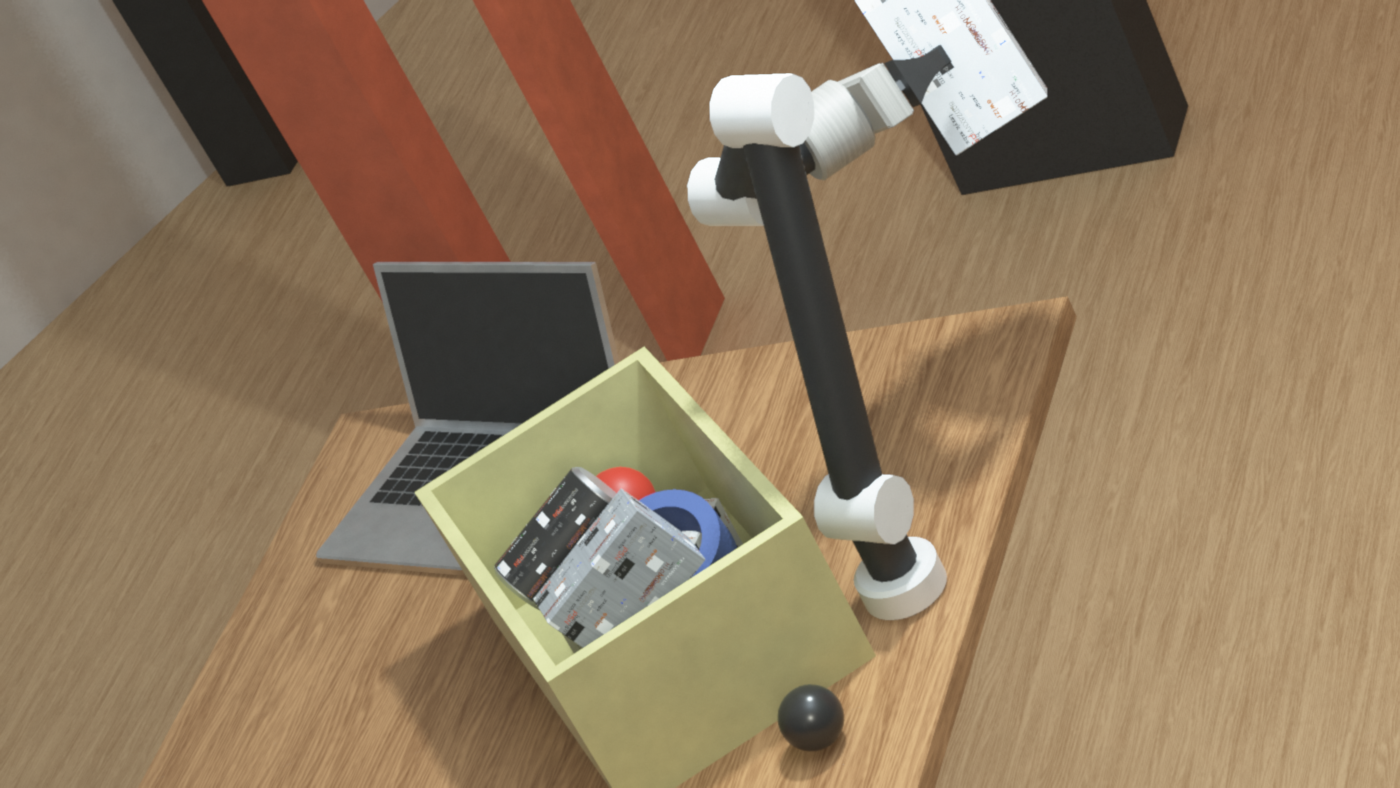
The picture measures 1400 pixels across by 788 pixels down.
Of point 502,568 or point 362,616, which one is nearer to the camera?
point 502,568

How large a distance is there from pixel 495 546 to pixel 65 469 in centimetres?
266.6

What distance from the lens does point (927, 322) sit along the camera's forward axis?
315.6cm

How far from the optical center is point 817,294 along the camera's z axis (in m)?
2.68

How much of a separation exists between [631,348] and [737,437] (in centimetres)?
192.8

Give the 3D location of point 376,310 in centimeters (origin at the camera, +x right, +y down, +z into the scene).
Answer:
(-56.7, -14.6, 550.3)

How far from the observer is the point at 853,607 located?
285.0 cm

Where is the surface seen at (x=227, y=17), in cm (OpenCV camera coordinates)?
(-66.0, -52.6, 438.0)

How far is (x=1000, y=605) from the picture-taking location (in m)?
4.17

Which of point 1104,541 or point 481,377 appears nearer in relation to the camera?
point 481,377

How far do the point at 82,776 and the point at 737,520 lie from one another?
6.722 feet

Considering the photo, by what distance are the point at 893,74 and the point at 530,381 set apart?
656 mm

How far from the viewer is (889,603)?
9.165 feet

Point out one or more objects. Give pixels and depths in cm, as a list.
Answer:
- can (552,533): 280.9 cm
- box (616,571): 272.3 cm

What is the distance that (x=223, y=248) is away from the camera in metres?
5.93

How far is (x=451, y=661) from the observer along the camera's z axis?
3044mm

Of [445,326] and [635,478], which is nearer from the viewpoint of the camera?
[635,478]

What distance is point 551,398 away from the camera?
324.4 cm
